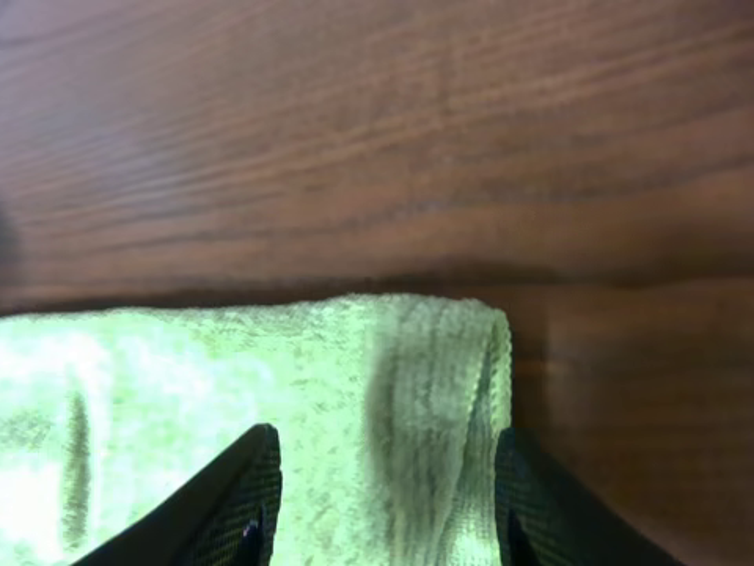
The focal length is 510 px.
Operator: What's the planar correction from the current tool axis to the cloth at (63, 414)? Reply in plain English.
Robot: The alignment correction needed for the cloth at (63, 414) in the end effector's frame is 11.7 cm to the left and 4.9 cm down.
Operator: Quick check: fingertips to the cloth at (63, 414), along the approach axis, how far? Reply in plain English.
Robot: The cloth lies ahead of the gripper tips, along the gripper axis, by 7.5 cm.
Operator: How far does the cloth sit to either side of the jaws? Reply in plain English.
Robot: Measured left/right from the fingertips, the cloth sits 11.7 cm to the left.
